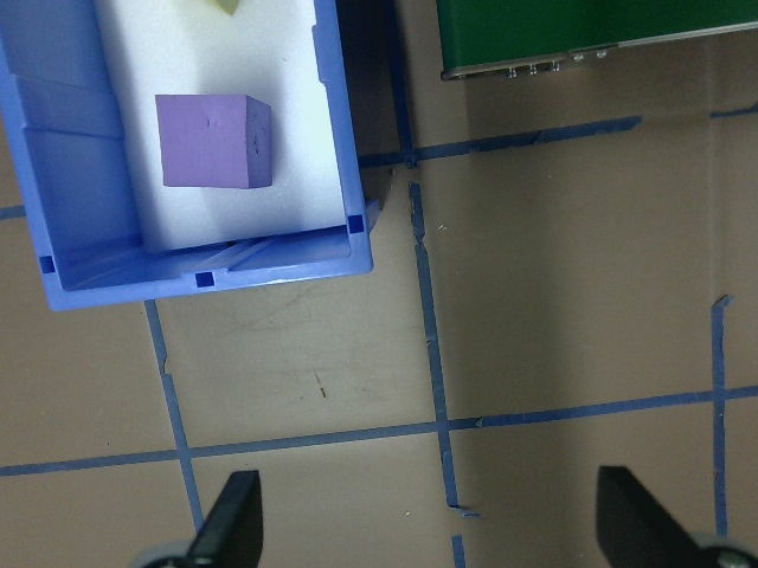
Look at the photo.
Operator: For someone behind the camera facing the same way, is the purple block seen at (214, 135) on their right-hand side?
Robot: no
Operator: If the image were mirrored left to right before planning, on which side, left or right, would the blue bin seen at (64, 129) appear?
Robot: right
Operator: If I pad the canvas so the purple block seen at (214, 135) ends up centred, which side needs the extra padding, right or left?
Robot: left
